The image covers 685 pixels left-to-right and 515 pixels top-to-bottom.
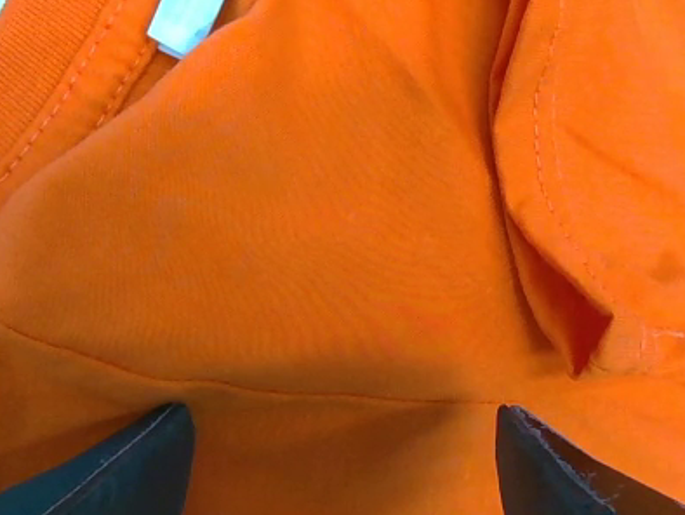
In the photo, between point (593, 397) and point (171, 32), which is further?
point (593, 397)

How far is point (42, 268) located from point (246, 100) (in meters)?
0.051

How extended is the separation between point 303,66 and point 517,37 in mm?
49

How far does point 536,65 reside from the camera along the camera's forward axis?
0.158 meters

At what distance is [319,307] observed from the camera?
0.147 m

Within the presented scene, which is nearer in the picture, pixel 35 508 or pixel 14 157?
pixel 35 508

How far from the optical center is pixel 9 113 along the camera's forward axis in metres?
0.135

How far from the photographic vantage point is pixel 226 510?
14.8 centimetres

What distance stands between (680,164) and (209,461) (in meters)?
0.142

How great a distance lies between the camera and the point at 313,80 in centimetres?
14.7

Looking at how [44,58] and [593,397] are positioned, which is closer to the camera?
[44,58]

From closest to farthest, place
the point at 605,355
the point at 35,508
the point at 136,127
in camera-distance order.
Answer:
the point at 35,508 → the point at 136,127 → the point at 605,355

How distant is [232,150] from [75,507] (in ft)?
0.247

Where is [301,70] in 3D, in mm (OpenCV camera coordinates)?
(-8, -39, 146)

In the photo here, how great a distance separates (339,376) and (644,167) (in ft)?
0.312

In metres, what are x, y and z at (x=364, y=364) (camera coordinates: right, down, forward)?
(0.005, 0.024, 0.152)

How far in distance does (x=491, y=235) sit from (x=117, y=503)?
101mm

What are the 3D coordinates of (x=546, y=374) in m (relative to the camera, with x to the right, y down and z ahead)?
(0.051, 0.029, 0.165)

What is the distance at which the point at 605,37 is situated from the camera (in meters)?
0.164

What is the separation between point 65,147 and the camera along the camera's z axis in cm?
13.8

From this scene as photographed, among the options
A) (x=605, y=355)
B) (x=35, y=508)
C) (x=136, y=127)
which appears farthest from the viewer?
(x=605, y=355)

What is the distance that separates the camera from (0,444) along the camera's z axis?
0.411 feet

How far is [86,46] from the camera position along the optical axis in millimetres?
138
